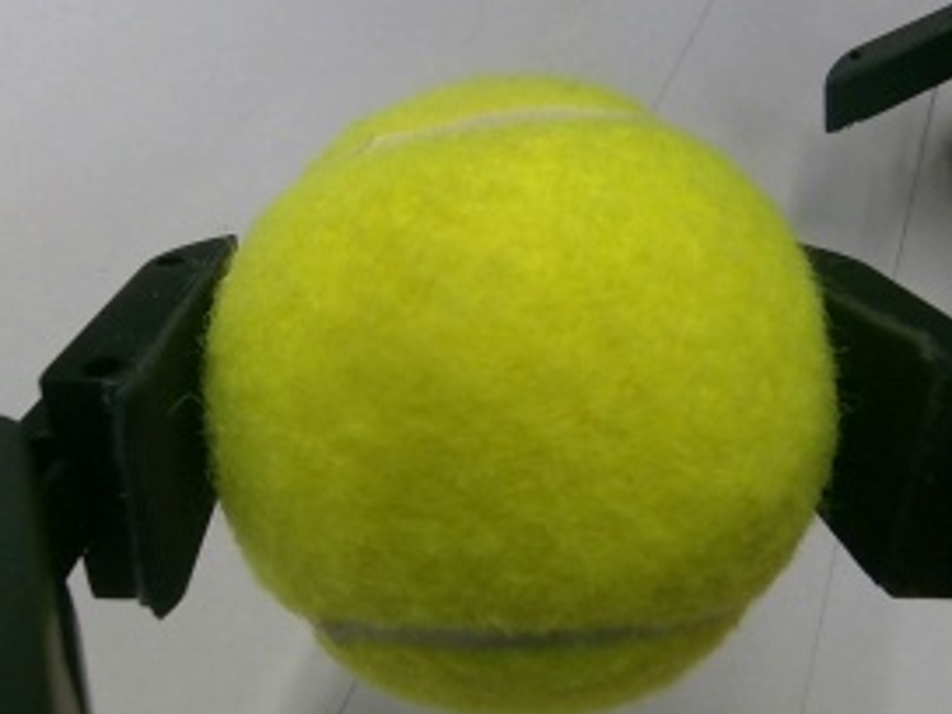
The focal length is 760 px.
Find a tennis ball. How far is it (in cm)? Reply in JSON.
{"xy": [516, 383], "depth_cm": 6.8}
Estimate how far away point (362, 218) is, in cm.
7.2
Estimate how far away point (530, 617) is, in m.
0.07
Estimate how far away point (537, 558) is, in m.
0.07
